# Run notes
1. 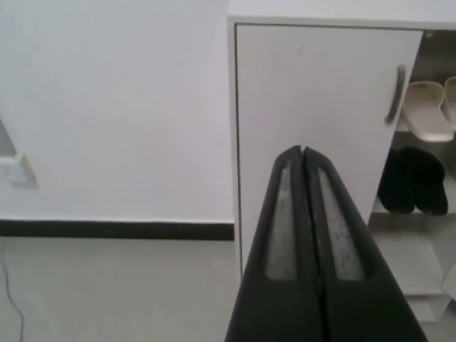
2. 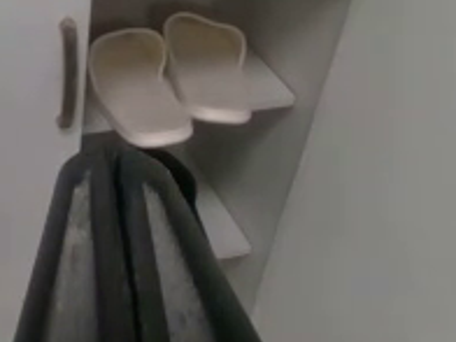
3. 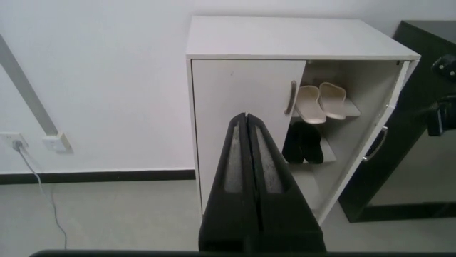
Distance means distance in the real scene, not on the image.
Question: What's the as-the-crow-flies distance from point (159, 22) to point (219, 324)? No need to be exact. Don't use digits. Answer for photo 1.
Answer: seven hundred twenty-seven millimetres

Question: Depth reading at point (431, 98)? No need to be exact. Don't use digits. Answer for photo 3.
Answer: six hundred thirty-eight millimetres

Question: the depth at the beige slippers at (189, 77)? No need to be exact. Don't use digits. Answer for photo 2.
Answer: seven hundred fifty-two millimetres

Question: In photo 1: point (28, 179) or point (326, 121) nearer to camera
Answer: point (326, 121)

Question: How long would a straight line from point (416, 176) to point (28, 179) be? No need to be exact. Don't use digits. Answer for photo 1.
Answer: nine hundred sixty-three millimetres

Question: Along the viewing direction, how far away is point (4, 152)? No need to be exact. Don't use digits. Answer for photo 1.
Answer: one thousand thirty-two millimetres

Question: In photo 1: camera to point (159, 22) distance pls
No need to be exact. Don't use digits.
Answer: eight hundred two millimetres

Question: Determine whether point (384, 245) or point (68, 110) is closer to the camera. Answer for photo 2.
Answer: point (68, 110)

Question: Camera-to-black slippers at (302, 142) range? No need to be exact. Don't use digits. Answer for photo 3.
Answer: eight hundred eighty-five millimetres

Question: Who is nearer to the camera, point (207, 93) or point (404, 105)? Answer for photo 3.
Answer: point (207, 93)

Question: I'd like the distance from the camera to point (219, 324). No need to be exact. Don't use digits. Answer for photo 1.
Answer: one thousand twenty-one millimetres

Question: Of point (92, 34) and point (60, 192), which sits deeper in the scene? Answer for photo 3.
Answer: point (60, 192)

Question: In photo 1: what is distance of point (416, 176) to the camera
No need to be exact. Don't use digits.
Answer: eight hundred fifty-seven millimetres

